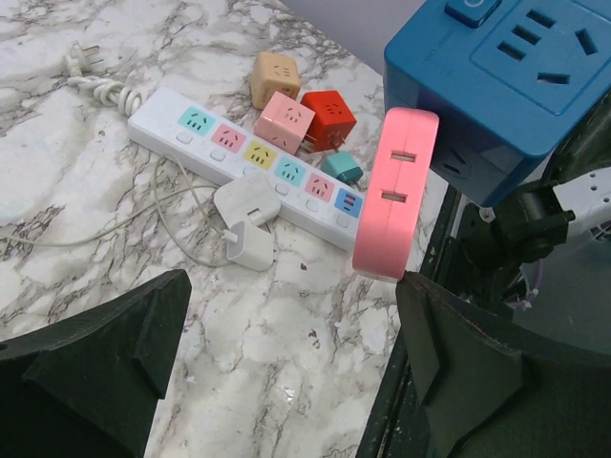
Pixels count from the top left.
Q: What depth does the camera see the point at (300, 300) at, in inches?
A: Looks like 16.6 inches.
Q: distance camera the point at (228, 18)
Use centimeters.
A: Close to 61.2 centimeters.
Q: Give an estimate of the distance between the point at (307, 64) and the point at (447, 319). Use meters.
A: Best guess: 0.622 meters.
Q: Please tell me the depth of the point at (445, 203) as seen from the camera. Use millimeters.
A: It's roughly 602 millimeters from the lens.
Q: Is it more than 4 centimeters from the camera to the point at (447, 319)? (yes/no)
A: yes
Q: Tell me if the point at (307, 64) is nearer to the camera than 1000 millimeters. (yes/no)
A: yes
